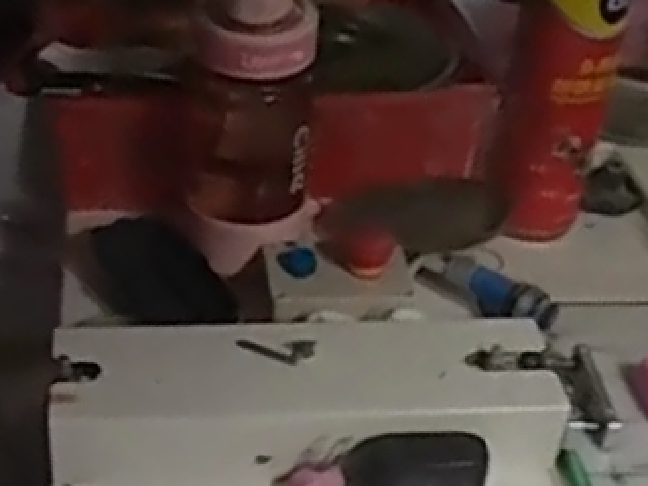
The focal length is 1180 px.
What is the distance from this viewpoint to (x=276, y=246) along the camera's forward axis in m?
0.690

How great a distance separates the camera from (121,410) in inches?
21.95

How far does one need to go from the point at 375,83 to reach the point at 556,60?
123 mm

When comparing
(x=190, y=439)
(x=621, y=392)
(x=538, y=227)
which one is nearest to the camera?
(x=190, y=439)

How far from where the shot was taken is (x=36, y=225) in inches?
33.15

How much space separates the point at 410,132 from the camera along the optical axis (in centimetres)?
76.6

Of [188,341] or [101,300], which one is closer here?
[188,341]

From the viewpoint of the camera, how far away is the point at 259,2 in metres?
0.611

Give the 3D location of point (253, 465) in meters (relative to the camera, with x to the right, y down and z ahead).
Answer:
(-0.035, 0.109, 0.571)

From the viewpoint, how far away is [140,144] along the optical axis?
723 millimetres

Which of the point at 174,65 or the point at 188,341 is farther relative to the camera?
the point at 174,65

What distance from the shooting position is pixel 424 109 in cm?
75.9

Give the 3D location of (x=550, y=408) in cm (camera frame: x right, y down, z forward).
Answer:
(10.9, 8.0, 57.6)

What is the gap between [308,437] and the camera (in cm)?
56.6

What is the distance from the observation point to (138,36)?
818 mm

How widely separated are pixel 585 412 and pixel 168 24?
0.400m

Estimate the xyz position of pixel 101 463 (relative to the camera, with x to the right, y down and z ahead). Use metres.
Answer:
(-0.107, 0.106, 0.558)

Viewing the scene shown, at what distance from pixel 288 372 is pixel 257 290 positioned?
131 mm

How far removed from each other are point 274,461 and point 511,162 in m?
0.271

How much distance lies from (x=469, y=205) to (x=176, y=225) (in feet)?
0.643

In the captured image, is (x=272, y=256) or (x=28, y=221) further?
(x=28, y=221)

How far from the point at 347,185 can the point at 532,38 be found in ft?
0.483

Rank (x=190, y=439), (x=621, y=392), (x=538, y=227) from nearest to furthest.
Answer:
(x=190, y=439) < (x=621, y=392) < (x=538, y=227)
